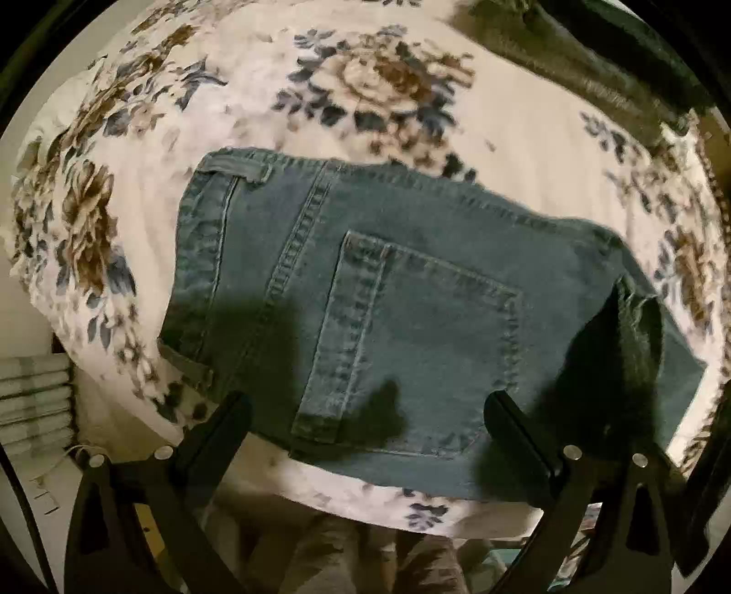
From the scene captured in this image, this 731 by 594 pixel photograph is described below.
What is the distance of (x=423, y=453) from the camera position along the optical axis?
0.197m

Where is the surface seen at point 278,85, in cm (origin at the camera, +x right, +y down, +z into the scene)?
(-8.2, -20.6, 18.7)

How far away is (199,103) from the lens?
0.602ft

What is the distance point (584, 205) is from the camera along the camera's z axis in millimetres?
190

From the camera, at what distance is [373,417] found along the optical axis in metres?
0.192

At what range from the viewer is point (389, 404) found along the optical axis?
0.193 m

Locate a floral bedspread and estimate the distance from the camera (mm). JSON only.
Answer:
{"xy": [526, 137], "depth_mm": 190}

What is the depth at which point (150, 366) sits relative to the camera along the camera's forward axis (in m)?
0.189

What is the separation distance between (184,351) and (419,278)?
185 millimetres

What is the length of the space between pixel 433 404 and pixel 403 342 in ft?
0.177

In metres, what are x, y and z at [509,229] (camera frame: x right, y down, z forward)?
(0.109, -0.061, 0.187)

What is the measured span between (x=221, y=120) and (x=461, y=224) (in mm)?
228

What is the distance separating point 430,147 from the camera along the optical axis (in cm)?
18.7

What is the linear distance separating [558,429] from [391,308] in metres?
0.191

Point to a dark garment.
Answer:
[594,60]

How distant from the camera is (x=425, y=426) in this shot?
0.643 ft
